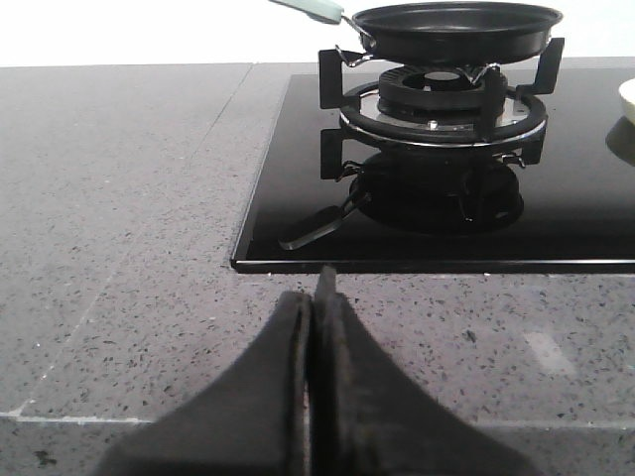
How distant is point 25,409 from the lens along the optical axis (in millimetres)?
175

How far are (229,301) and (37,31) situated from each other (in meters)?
0.639

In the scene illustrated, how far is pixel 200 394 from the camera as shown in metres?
0.073

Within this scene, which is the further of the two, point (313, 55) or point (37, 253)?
point (313, 55)

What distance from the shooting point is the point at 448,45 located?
34.2 cm

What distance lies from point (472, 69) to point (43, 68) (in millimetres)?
598

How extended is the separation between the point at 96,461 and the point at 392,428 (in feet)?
0.476

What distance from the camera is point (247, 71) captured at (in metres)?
0.641

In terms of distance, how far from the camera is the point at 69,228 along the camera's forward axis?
0.944 ft

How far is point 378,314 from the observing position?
8.40 inches

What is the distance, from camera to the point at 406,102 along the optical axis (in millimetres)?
401

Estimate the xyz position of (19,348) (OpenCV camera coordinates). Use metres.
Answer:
(-0.123, 0.055, 0.202)

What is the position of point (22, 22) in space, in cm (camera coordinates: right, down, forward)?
(-40.3, -26.4, 66.7)

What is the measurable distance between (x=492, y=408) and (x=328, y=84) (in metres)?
0.309

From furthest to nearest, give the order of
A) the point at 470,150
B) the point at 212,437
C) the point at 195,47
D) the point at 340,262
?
the point at 195,47
the point at 470,150
the point at 340,262
the point at 212,437

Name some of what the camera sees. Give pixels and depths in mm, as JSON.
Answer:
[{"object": "grey speckled counter", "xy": [119, 247], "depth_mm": 269}]

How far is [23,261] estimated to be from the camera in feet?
0.850

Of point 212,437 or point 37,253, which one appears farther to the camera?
point 37,253
